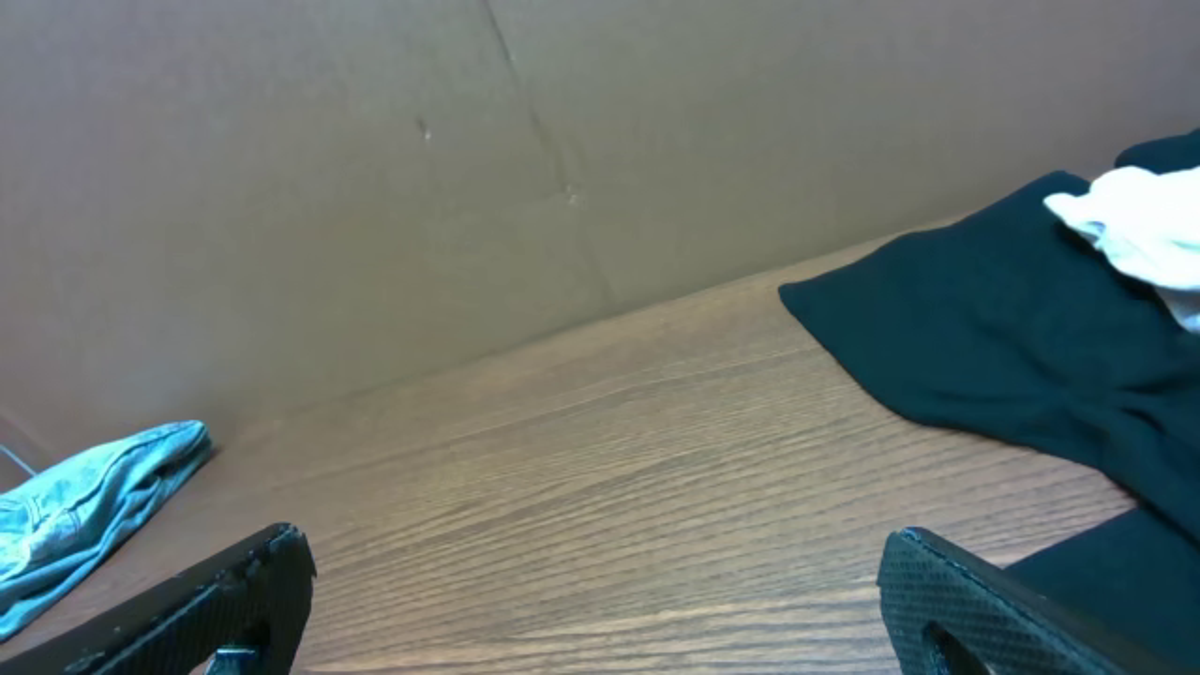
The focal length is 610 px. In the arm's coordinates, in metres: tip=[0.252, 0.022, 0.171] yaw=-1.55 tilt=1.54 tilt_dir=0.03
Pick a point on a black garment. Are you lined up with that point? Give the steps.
Black garment: pixel (985, 325)
Spot straight below the gripper: below the picture
Error right in the picture ≈ 0.203 m
Error up in the picture ≈ 0.290 m
Picture right, in the arm's axes = (cos(yaw), sin(yaw)) = (cos(-1.55), sin(-1.55)) = (0.021, -1.000)
Picture up, in the arm's axes = (-sin(yaw), cos(yaw)) = (1.000, 0.021)
Move = error right × picture right + error up × picture up = 0.203 × (0.021, -1.000) + 0.290 × (1.000, 0.021) = (0.294, -0.197) m
Goal = tip + move = (0.252, 0.022) + (0.294, -0.197) = (0.546, -0.175) m
Distance to move = √(0.294² + (-0.197)²) = 0.354 m
Lined up (within 0.02 m)? 0.354 ≥ 0.02, so no
